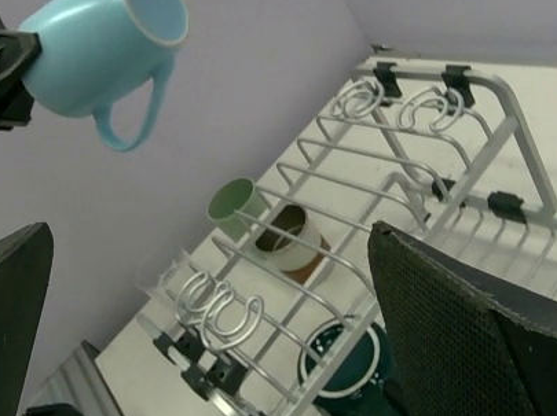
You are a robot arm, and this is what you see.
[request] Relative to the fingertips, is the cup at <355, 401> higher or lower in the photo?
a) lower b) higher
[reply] a) lower
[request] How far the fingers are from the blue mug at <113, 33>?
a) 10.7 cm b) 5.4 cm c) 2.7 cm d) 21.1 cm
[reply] d) 21.1 cm
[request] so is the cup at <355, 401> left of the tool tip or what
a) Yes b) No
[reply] b) No
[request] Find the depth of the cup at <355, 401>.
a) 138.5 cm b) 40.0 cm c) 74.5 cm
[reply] b) 40.0 cm
